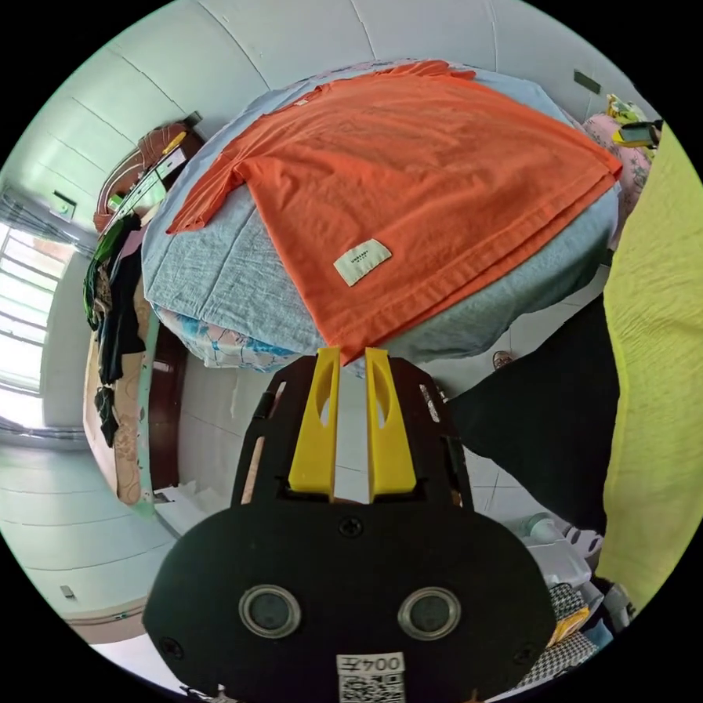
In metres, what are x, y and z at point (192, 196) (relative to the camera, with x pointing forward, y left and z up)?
(0.470, 0.483, 0.474)

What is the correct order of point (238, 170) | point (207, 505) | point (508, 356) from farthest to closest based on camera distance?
point (207, 505) → point (508, 356) → point (238, 170)

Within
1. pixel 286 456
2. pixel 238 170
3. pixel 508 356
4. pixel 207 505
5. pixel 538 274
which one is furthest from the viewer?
pixel 207 505

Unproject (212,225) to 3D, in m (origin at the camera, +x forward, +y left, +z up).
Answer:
(0.400, 0.316, 0.289)

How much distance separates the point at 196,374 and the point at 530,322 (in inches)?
102.18

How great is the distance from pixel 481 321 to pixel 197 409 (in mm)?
2148

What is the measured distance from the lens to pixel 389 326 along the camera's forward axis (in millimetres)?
233

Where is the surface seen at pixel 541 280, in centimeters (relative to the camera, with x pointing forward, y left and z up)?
(20.2, -23.0, 8.7)

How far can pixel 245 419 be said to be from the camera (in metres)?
1.472

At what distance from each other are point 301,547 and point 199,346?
413mm

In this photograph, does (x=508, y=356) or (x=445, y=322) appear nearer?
(x=445, y=322)

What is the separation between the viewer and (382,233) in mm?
261

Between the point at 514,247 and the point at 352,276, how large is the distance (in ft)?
0.676

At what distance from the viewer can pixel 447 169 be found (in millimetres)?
246

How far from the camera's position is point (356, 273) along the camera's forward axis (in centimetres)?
25.8

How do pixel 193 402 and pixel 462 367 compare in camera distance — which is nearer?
pixel 462 367

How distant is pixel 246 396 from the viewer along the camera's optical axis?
1.506m

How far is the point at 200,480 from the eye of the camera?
1.553 m

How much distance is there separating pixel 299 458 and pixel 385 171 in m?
0.385

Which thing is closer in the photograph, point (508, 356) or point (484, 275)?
point (484, 275)

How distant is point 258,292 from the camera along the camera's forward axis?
307mm

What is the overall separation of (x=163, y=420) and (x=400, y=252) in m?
2.382

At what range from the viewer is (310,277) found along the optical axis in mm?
276
